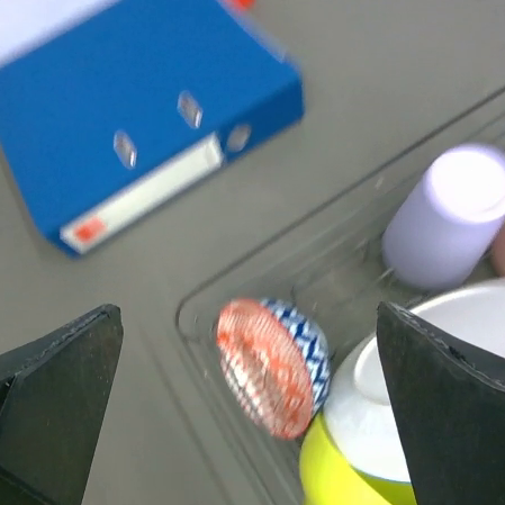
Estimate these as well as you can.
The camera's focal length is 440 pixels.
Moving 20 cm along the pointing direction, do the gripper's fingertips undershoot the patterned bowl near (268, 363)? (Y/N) N
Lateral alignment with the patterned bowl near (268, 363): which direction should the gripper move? Right
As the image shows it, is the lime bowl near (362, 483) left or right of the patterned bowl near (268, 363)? Right
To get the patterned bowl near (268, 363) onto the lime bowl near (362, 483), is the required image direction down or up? Down
